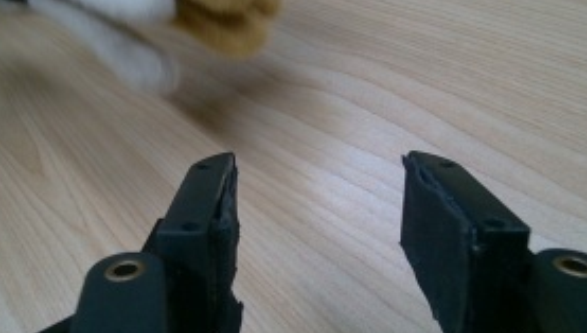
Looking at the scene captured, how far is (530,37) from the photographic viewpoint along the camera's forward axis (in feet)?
0.655

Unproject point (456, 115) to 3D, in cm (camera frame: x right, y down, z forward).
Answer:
(6.4, -2.0, 18.3)

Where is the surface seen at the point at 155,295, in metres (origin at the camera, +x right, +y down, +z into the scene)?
(-0.019, 0.017, 0.062)

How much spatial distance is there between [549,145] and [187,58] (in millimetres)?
175

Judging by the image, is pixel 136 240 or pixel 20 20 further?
pixel 20 20

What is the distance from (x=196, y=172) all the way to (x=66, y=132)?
0.168m

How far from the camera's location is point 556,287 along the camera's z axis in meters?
0.064

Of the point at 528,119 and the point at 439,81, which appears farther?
the point at 439,81

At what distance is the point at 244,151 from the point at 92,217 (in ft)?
0.229

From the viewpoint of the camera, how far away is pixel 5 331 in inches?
6.53

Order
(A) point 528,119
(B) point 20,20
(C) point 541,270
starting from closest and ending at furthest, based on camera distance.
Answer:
1. (C) point 541,270
2. (A) point 528,119
3. (B) point 20,20

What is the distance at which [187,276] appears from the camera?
0.234 feet

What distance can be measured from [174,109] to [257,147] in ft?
0.177

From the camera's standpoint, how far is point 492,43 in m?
0.202

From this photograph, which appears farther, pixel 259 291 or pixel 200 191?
pixel 259 291

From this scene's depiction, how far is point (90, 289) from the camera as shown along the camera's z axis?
0.208 feet

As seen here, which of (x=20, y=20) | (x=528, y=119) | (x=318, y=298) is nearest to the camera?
(x=318, y=298)

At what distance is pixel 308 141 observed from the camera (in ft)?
0.629

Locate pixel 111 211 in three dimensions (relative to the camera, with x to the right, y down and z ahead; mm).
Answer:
(-76, 19, 191)

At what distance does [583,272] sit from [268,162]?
0.134 meters

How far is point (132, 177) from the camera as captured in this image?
20.1 cm

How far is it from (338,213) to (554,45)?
11.8 centimetres

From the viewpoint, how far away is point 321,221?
167 millimetres
